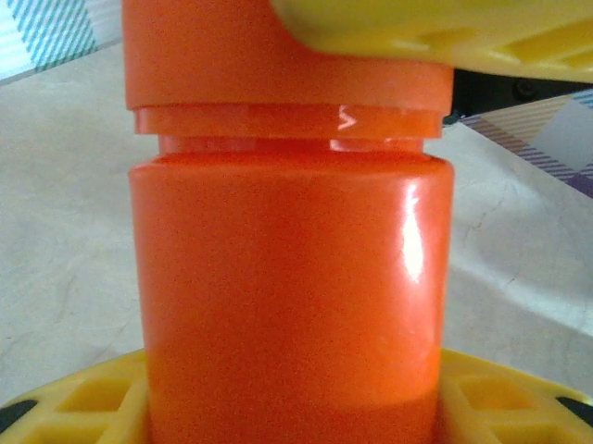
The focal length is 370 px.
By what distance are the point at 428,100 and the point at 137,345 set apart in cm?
29.3

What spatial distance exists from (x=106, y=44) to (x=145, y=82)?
0.56 m

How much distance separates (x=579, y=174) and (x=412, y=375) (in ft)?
2.26

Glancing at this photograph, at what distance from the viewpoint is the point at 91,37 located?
48.1 centimetres

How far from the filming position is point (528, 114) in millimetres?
568

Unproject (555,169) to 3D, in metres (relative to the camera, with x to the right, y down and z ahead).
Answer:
(0.434, -0.088, 0.592)

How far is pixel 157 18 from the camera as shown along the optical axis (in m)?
0.05

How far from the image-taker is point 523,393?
0.197ft

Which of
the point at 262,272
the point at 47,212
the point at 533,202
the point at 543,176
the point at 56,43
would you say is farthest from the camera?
the point at 543,176

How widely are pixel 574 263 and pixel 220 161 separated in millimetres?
525

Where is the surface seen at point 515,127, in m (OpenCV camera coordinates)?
(0.367, -0.157, 0.589)

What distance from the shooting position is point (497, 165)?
51.9 centimetres

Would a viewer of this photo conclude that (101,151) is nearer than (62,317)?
No

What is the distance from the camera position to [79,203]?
0.35 meters

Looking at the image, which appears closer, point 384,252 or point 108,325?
point 384,252

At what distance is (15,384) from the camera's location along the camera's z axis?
25.3 centimetres

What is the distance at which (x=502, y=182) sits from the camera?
0.50 m
